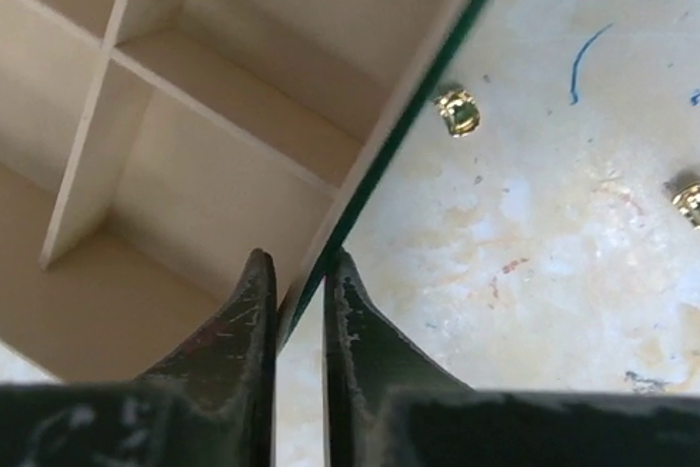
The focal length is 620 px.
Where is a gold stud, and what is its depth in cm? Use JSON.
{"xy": [455, 102], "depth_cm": 16.6}
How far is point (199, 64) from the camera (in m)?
0.167
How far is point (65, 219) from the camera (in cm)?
18.1
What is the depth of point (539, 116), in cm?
16.1
